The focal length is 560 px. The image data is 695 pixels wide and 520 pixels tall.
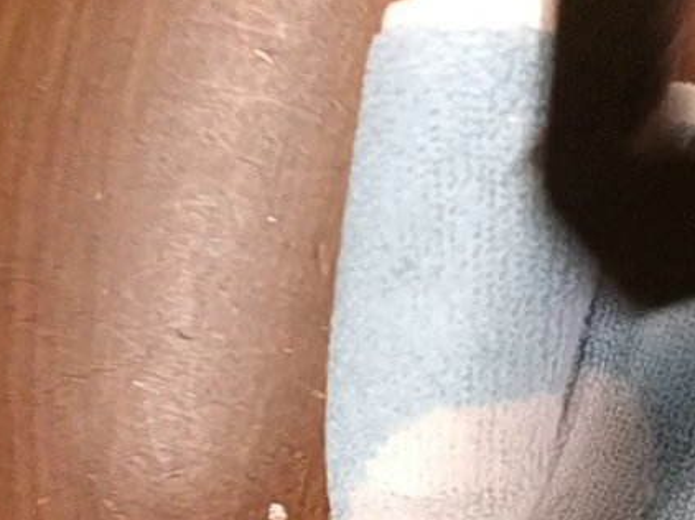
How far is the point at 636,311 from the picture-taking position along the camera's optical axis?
0.085 metres

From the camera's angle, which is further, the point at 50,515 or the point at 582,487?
the point at 50,515

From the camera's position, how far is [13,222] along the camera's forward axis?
0.103 m

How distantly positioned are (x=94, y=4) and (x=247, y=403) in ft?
0.280

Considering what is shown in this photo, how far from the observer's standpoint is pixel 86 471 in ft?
0.339

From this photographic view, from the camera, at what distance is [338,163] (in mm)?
94

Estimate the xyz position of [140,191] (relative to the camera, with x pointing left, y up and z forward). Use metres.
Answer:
(0.039, 0.013, 0.099)

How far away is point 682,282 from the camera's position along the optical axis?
0.084 metres

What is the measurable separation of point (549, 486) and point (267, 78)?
0.087 meters

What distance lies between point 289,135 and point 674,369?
0.078 metres

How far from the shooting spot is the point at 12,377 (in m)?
0.105

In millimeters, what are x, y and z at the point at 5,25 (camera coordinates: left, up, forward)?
(78, 52, 102)

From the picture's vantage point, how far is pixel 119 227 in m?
0.100

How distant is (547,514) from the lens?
8.6 cm

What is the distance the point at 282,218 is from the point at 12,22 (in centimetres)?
7.9

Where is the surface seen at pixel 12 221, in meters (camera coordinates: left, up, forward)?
(0.071, 0.009, 0.103)

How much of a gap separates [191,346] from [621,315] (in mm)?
76

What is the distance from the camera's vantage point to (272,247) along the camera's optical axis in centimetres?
9.7
